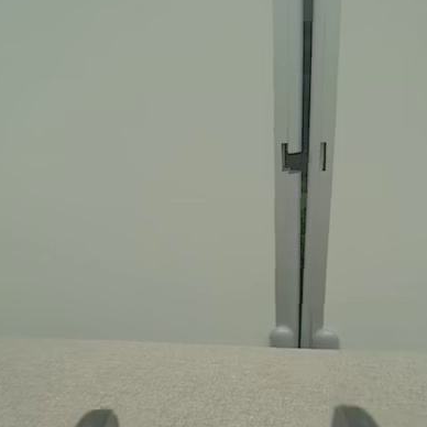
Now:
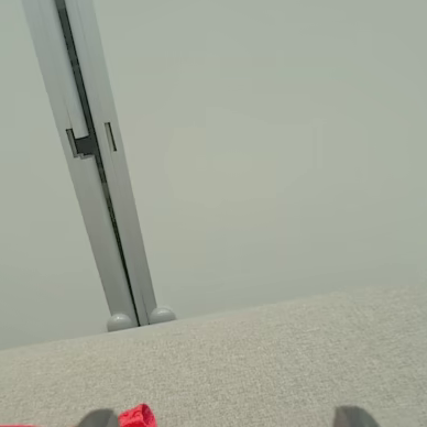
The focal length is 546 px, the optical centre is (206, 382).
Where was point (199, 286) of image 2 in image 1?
[371, 318]
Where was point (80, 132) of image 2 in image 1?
[294, 148]
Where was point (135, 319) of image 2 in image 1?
[298, 335]
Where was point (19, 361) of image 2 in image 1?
[212, 362]
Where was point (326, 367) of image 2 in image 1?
out of view
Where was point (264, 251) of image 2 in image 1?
out of view
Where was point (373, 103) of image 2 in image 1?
out of view
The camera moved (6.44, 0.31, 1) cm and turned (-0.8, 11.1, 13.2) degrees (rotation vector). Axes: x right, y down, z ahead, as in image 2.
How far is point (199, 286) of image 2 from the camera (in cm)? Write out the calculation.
Match in image 1: (371, 318)
Lens distortion: small
With the camera's turn undone = (371, 318) rotated by (0.8, -11.1, -13.2) degrees = (243, 290)
Parallax in x = 243 - 199 = 44 px
Pixels from centre = 243 - 206 = 37 px
Depth = (focal length × move right - pixels from centre × move ahead) / parallax = (546 × 6.44 - 37 × 1) / 44 = (3516.24 - 37) / 44 = 3479.24 / 44 = 79.1 cm
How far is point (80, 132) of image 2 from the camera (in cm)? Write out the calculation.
Match in image 1: (294, 148)
Lens distortion: small
With the camera's turn undone = (294, 148) rotated by (0.8, -11.1, -13.2) degrees = (132, 138)
Parallax in x = 132 - 80 = 52 px
Pixels from centre = 132 - 206 = -74 px
Depth = (focal length × move right - pixels from centre × move ahead) / parallax = (546 × 6.44 - (-74) × 1) / 52 = (3516.24 - (-74)) / 52 = 3590.24 / 52 = 69.0 cm
